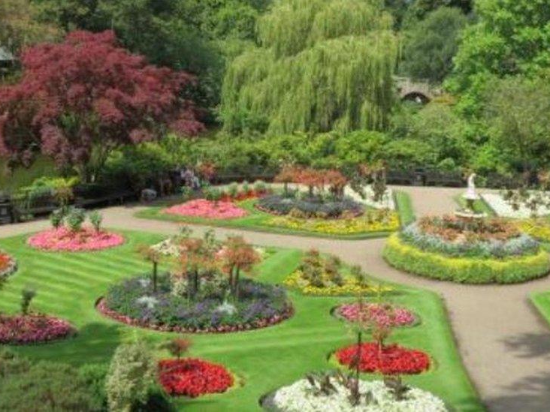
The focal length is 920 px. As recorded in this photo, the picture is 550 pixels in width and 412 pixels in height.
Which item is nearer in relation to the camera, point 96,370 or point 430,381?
point 96,370

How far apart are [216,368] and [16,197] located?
22497 mm

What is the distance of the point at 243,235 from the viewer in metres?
38.7

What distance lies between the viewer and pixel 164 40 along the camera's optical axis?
74.6 metres

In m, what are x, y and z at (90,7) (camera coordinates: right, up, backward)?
(-14.17, 15.31, -71.12)

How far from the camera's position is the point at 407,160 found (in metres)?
56.5

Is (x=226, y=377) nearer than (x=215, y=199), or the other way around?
(x=226, y=377)

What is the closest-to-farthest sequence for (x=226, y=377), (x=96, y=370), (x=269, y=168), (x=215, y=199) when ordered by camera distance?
(x=96, y=370)
(x=226, y=377)
(x=215, y=199)
(x=269, y=168)

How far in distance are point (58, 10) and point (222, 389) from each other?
175 feet

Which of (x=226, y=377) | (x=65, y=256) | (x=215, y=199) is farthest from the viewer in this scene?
(x=215, y=199)

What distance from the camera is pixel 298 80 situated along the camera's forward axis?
188ft

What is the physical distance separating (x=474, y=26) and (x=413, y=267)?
37939 mm

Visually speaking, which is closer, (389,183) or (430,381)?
(430,381)

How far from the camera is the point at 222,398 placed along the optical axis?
791 inches

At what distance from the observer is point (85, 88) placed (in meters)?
42.3

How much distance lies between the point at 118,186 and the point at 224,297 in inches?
812

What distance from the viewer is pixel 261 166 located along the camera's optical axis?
54.7 metres

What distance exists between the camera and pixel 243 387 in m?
20.9

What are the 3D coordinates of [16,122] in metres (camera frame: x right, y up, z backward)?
(-12.07, 3.89, -43.31)

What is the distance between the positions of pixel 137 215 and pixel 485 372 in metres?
22.8

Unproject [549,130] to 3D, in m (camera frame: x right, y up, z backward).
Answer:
(16.94, 4.68, -56.08)

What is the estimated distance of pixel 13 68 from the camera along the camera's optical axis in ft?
222

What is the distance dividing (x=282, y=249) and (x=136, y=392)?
63.0 ft
